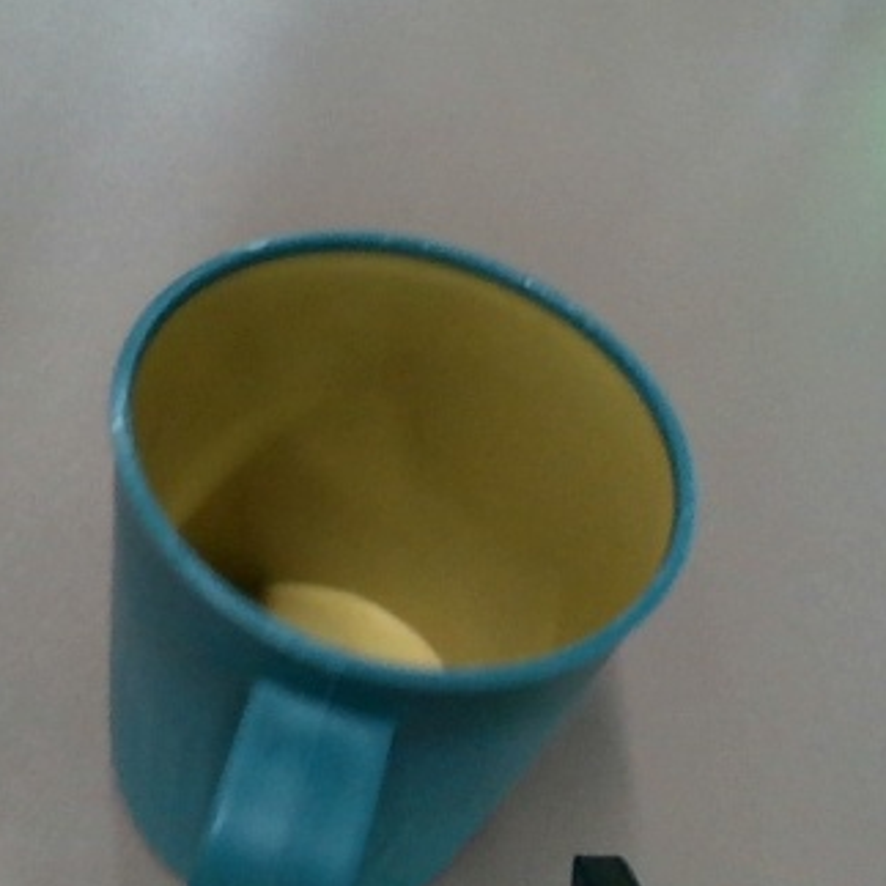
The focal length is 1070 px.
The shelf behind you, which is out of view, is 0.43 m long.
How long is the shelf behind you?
0.43 m
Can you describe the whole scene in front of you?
A teal-blue mug with a yellow inside stands on a plain greyish surface, with its handle toward the bottom of the picture. The view is slightly blurry and looks down into the mug. A small black shape pokes in at the bottom edge.
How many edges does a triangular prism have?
Nine edges
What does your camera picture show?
It shows a blue mug with a yellow interior, seen from above on a plain grey surface.
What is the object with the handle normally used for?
Holding drinks
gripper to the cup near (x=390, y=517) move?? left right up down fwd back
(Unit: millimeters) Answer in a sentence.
I'd say 23 mm to the right, 49 mm up and 55 mm forward.
